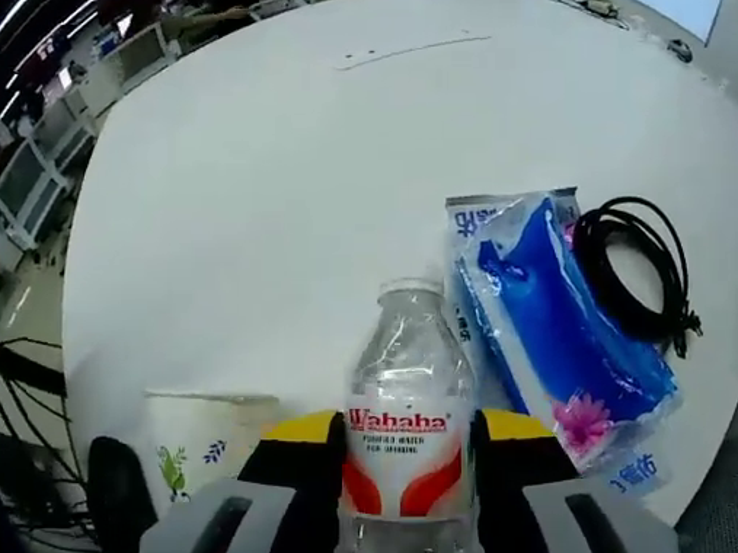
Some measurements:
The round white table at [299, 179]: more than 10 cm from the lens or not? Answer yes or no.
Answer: yes
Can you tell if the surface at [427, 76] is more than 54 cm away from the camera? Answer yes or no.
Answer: no
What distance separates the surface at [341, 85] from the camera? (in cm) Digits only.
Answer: 31.1
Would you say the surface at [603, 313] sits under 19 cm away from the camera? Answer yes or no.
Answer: yes
